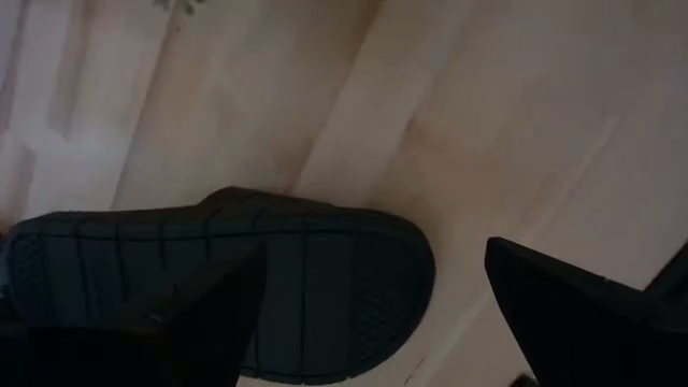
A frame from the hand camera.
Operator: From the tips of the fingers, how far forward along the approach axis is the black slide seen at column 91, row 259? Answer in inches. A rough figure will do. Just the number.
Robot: 3
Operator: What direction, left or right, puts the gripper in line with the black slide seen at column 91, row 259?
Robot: left
